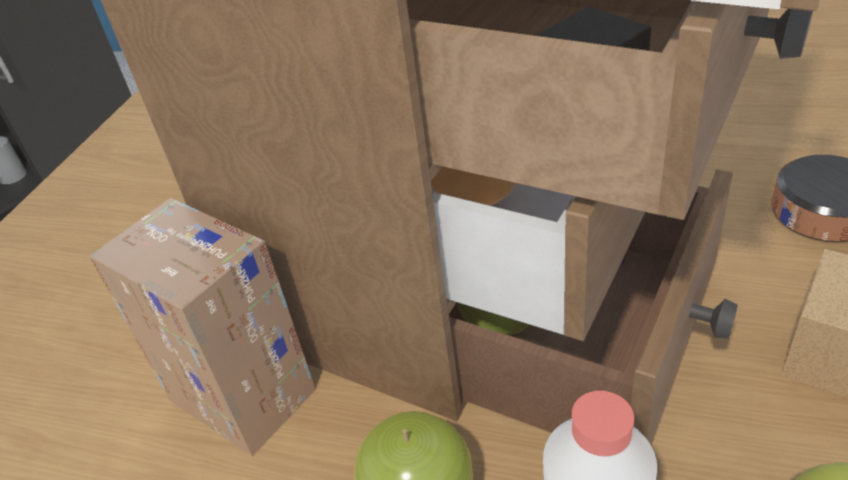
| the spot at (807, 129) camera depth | 74.6 cm |
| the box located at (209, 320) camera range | 45.3 cm |
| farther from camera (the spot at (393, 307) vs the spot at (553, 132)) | the spot at (393, 307) |
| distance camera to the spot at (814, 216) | 61.3 cm |
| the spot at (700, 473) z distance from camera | 48.4 cm |
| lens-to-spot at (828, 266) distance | 52.0 cm |
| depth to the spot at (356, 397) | 56.2 cm |
